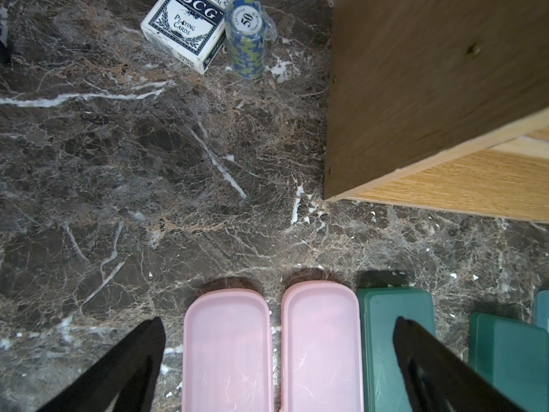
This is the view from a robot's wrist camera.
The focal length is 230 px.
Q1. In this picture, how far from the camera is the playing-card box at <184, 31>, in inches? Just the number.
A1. 9.1

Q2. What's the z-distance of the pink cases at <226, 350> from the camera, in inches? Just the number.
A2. 7.9

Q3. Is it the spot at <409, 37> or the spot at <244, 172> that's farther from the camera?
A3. spot at <244, 172>

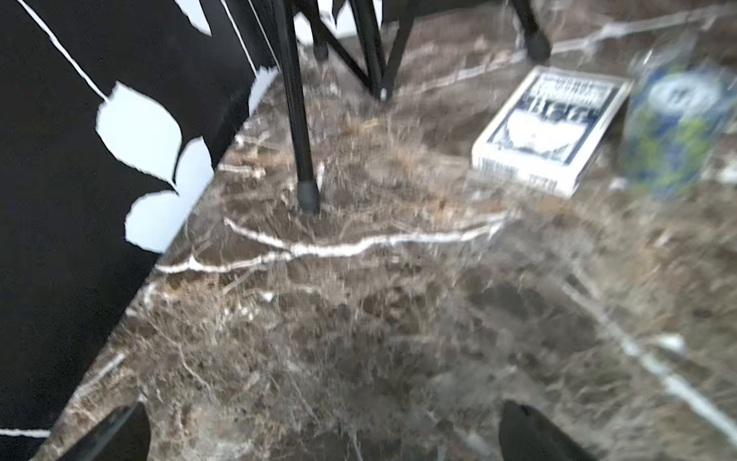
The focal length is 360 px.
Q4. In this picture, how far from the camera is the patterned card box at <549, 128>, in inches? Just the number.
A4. 10.0

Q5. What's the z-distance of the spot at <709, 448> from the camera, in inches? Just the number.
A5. 6.3

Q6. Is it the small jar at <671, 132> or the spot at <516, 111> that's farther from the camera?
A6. spot at <516, 111>

